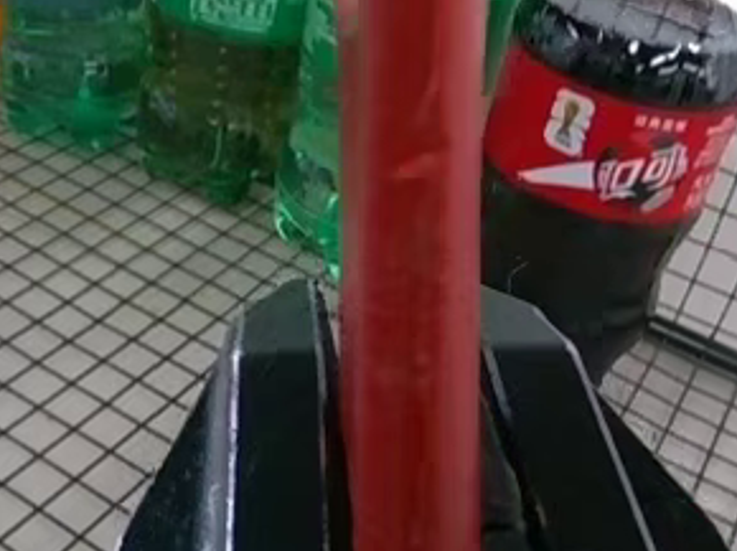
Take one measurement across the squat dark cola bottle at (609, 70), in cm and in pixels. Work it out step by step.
Actual size: about 5.8 cm
Edge pixels: (515, 28), (735, 127)
Size in pixels = sqrt((735 - 515)^2 + (127 - 28)^2) = 241 px
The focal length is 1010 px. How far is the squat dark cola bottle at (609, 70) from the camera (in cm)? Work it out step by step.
Distance from the camera = focal length * actual size / size in pixels = 1010 * 5.8 / 241 = 24.3 cm
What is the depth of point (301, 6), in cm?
31.4
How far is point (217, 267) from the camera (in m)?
0.331
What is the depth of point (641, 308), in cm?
27.4
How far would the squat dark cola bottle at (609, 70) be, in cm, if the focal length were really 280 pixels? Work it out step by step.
Distance from the camera = focal length * actual size / size in pixels = 280 * 5.8 / 241 = 6.7 cm
